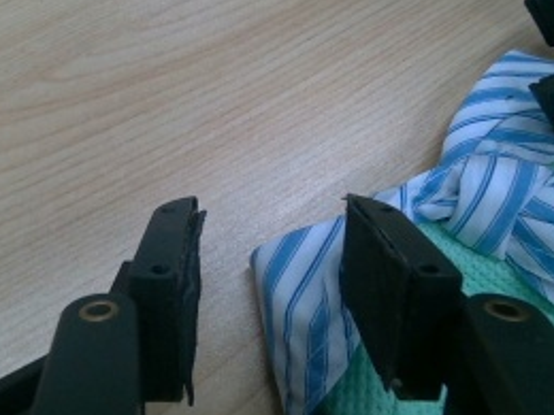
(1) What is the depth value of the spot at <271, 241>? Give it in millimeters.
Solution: 104 millimeters
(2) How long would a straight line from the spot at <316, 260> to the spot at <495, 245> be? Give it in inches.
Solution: 1.7 inches
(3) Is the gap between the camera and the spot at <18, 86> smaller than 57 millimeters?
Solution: No
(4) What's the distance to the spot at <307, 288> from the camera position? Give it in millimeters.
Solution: 97 millimeters
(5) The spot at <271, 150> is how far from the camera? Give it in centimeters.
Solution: 14.4 centimeters
